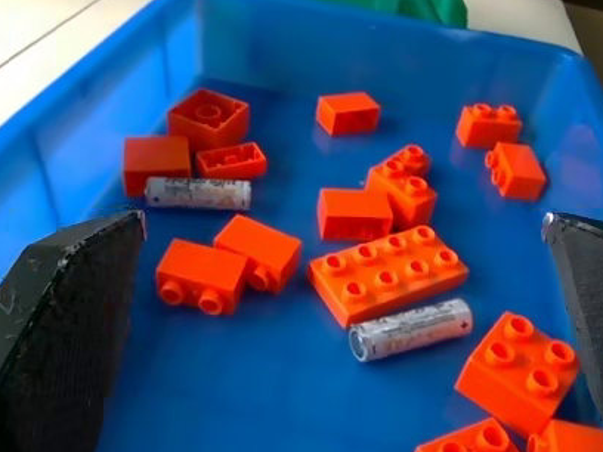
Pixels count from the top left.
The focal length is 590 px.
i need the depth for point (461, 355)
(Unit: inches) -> I'd say 8.8in.
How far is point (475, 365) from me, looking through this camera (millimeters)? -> Somewhere near 201mm.
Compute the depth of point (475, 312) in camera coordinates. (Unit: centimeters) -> That's 24.1cm.
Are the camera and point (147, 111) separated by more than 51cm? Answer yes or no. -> no
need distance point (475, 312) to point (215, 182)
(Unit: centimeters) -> 12.4cm
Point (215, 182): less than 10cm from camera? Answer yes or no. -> no
